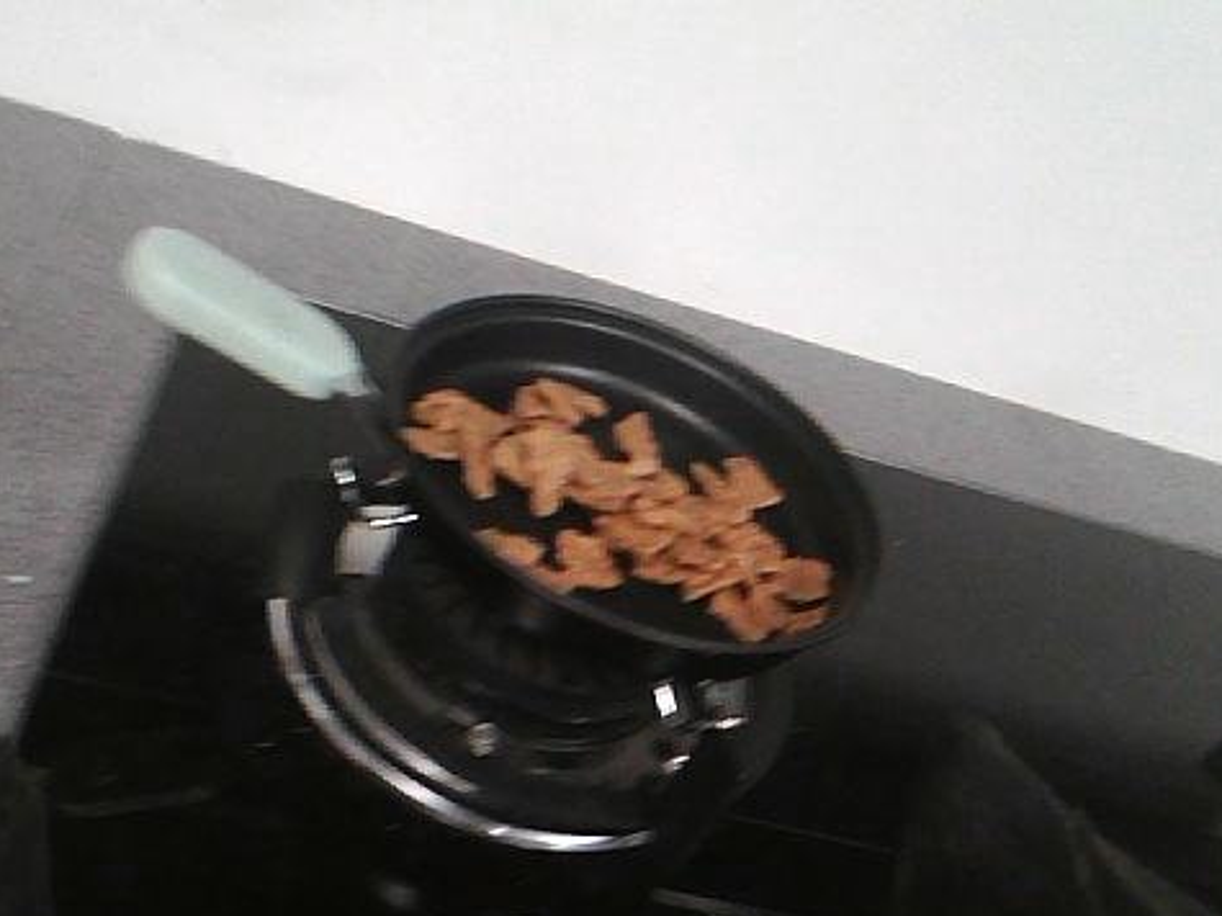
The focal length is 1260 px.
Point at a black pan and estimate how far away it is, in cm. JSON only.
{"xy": [711, 410], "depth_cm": 45.1}
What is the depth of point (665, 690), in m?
0.351
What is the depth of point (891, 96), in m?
0.586
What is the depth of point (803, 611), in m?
0.392
